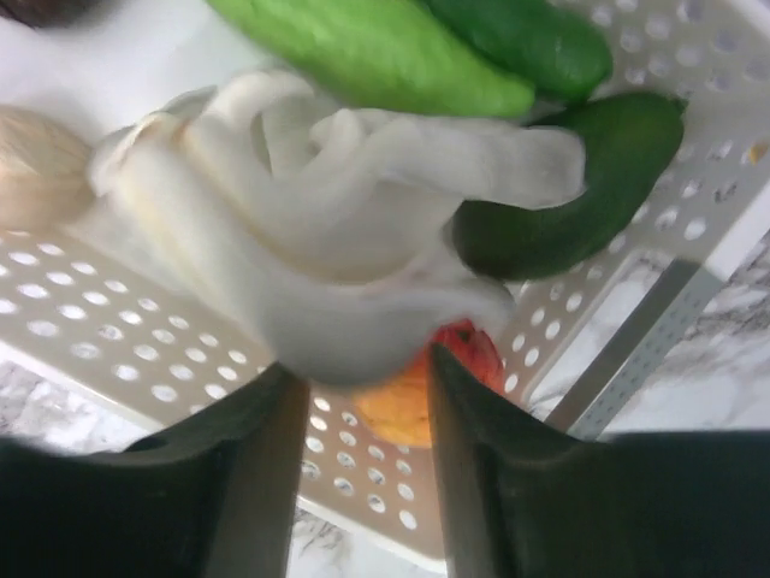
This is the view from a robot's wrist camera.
Along the direction of approach, how far does the dark green vegetable seen at [632, 131] lie ahead of the tips? Answer in inches. Answer: 2.9 inches
What's the sideways correction so the jaws line up with the dark green vegetable seen at [632, 131]? Answer in inches. Answer: right 3.8 inches
Find: distance between gripper tips and the white basket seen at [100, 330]. Answer in inches. Answer: 4.2 inches
